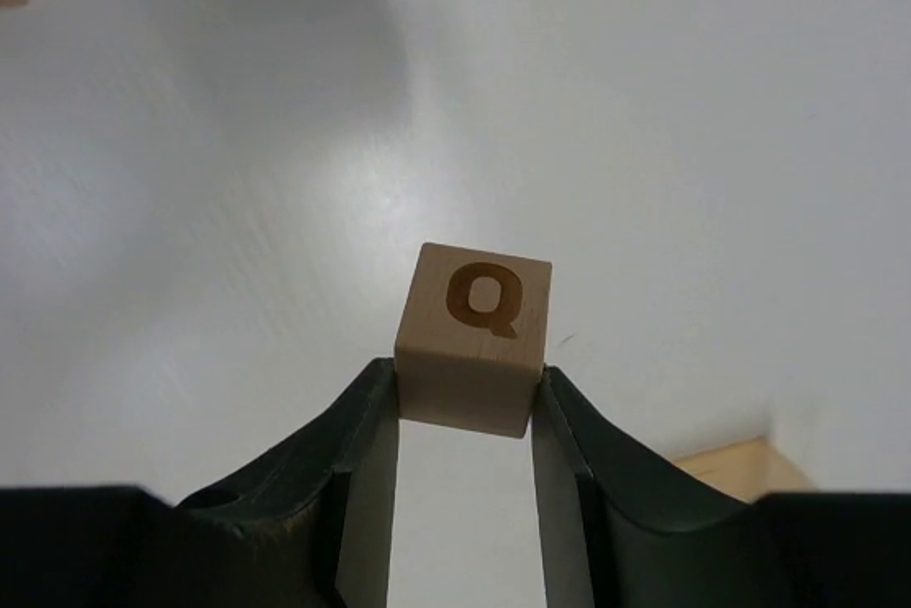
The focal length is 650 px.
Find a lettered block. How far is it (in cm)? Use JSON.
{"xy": [471, 340], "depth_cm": 13.3}
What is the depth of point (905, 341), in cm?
42.2
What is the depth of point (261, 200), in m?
0.284
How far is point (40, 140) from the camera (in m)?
0.254
